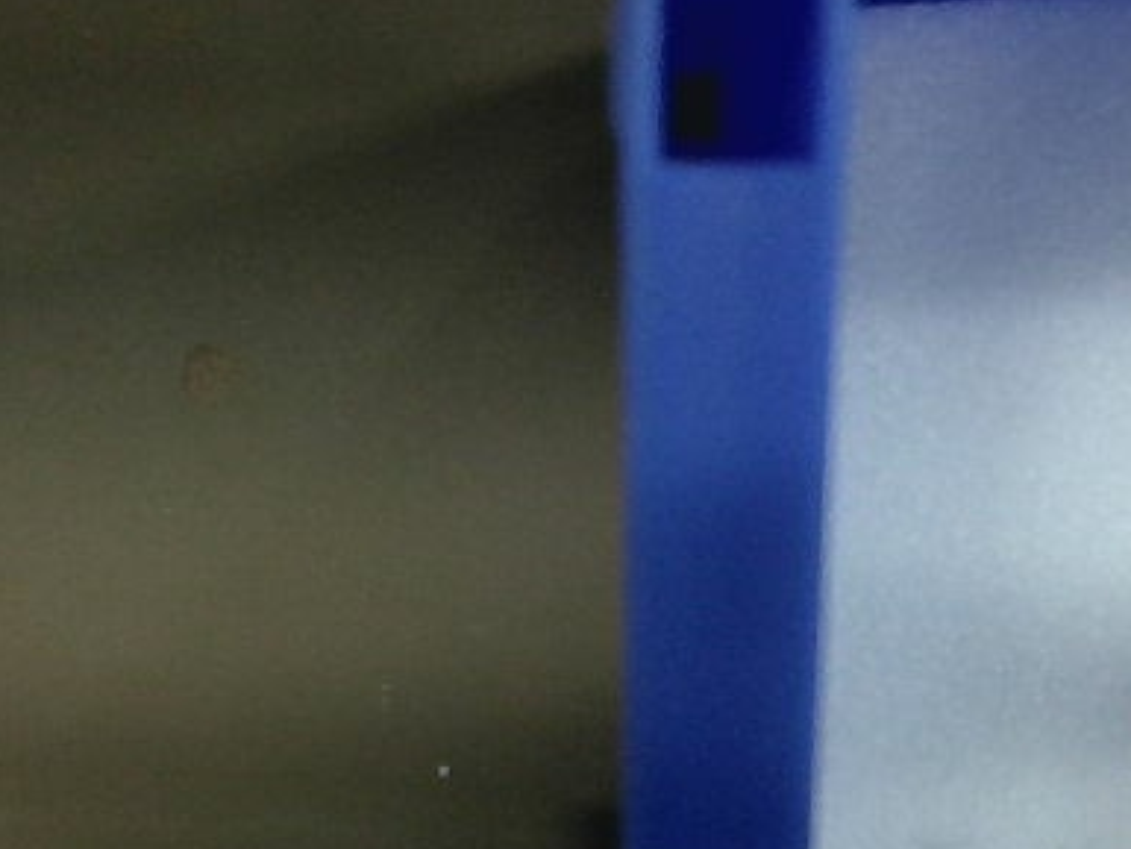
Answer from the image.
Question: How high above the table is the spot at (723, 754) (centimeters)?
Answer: It's 13.3 centimetres up.

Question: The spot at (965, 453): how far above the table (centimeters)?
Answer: Its height is 1.9 centimetres.

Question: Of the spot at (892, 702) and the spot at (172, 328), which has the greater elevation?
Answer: It's the spot at (892, 702).

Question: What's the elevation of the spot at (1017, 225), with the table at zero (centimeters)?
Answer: It's 1.6 centimetres up.

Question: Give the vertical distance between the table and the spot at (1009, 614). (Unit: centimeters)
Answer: Its height is 2.0 centimetres.

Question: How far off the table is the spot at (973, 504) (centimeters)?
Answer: Its height is 2.0 centimetres.

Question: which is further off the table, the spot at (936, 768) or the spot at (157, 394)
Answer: The spot at (936, 768) is higher.

